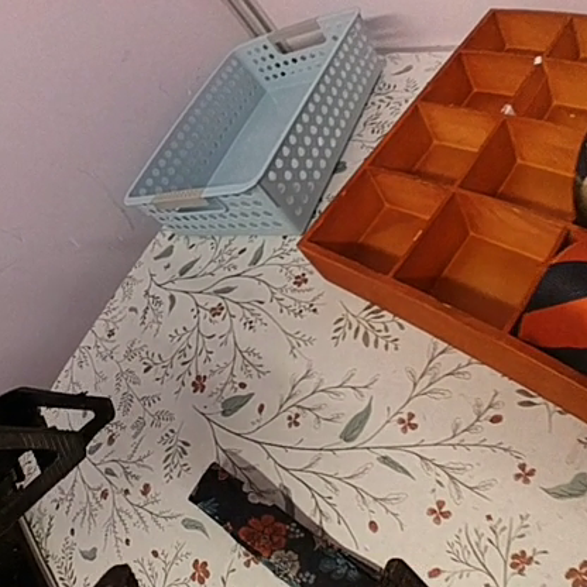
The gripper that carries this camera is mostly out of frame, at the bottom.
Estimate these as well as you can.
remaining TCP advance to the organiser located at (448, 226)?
247 mm
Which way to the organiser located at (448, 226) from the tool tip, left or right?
Right
